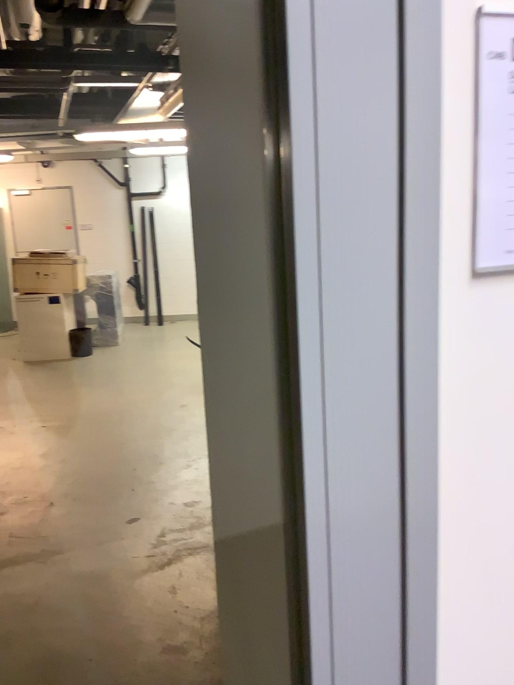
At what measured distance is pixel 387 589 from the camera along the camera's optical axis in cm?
57

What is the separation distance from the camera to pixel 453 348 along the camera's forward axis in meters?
0.55

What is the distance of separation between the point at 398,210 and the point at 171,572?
9.86ft

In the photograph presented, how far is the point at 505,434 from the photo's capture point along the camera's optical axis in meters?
0.59

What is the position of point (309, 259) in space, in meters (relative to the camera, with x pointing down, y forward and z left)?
(-0.07, 0.48, -0.04)

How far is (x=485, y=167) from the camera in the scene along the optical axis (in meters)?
0.53

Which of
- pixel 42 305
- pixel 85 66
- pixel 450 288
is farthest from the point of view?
pixel 85 66

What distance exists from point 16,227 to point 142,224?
175 centimetres

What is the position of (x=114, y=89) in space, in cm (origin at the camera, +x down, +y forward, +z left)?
(-102, 244, 57)

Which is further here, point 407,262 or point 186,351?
point 186,351

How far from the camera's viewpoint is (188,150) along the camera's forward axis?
1.21 m

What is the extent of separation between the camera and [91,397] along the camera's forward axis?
8.55 ft

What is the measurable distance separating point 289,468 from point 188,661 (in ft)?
8.03

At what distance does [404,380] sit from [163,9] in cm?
249

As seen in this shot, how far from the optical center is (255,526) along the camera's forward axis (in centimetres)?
108

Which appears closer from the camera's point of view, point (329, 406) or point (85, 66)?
point (329, 406)

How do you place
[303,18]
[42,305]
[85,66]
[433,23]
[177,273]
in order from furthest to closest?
[177,273]
[85,66]
[42,305]
[433,23]
[303,18]

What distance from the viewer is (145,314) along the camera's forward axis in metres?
2.66

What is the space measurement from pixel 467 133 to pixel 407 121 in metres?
0.07

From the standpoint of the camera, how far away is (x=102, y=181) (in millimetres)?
2500

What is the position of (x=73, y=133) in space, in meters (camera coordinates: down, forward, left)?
(-0.84, 2.42, 0.73)

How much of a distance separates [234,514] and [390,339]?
80 centimetres

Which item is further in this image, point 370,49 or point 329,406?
point 329,406
